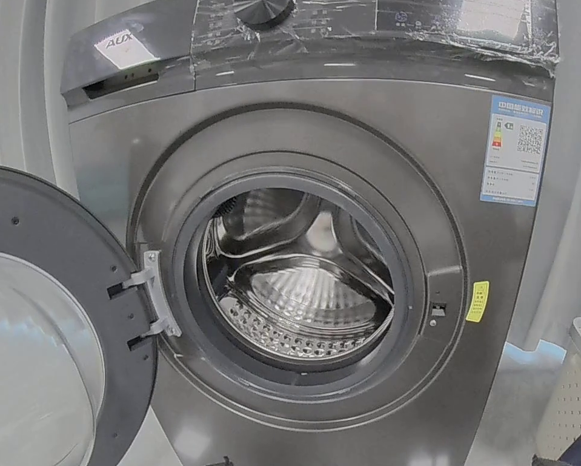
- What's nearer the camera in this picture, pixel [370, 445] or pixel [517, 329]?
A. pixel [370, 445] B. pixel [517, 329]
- A. pixel [370, 445]
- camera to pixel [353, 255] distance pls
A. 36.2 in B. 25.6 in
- B. 25.6 in
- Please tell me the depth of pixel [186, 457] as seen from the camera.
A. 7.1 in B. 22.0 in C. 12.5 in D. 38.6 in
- B. 22.0 in
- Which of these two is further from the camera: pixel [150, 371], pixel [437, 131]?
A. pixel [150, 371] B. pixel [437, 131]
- A. pixel [150, 371]
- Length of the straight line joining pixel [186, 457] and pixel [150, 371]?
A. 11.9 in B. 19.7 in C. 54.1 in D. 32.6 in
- A. 11.9 in
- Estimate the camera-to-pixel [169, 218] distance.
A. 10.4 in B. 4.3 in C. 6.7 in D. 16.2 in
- D. 16.2 in
